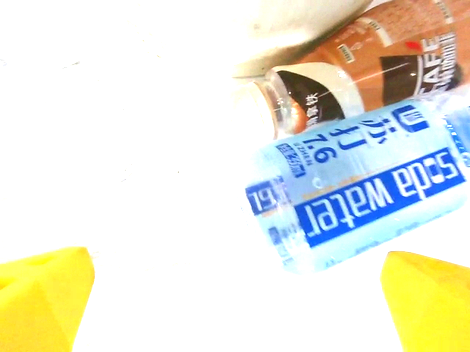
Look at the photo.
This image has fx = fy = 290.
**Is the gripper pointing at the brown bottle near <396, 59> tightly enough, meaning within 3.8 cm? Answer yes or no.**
No.

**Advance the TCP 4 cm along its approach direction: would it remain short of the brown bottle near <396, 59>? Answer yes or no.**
Yes.

